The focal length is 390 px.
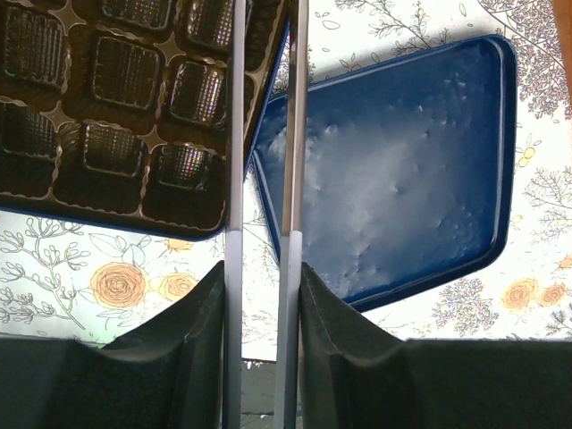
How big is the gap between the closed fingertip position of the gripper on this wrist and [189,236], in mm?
68

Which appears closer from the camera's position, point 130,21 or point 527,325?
point 130,21

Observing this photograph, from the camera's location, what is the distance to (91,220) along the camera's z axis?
18.6 cm

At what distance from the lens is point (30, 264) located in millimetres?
245

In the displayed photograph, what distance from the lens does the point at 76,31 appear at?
0.527ft

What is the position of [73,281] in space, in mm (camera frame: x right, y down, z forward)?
(-147, 47, 257)

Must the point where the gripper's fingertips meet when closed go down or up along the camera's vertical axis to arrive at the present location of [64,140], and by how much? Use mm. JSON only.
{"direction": "up", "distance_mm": 56}

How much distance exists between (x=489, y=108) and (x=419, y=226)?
9.7 cm

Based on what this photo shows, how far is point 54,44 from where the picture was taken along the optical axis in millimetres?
191

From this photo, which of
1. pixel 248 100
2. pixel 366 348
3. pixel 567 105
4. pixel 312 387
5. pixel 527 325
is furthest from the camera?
pixel 527 325

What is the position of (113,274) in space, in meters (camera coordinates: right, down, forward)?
(-0.120, 0.042, 0.262)

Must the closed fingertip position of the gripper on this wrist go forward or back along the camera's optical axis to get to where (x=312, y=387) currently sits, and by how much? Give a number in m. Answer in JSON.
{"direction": "back", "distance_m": 0.058}

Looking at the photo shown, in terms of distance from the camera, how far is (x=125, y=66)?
0.196m

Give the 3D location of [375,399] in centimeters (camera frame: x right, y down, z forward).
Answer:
(1.1, 2.3, 4.9)

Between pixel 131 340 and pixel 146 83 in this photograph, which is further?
pixel 146 83

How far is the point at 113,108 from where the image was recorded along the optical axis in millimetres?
190

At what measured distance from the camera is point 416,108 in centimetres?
26.2

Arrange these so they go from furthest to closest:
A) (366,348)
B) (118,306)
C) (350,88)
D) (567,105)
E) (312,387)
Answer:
(567,105) → (118,306) → (350,88) → (312,387) → (366,348)

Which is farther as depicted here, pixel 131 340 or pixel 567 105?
pixel 567 105

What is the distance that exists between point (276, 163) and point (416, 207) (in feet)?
0.385

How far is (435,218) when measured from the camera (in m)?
0.305

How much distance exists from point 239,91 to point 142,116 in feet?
0.309

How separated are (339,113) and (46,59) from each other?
17.0 centimetres

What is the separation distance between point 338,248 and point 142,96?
0.175 m

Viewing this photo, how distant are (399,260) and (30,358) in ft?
1.005

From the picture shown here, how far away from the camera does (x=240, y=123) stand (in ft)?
0.399

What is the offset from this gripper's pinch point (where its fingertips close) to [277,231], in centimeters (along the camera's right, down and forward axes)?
(0.2, -0.9, 12.6)
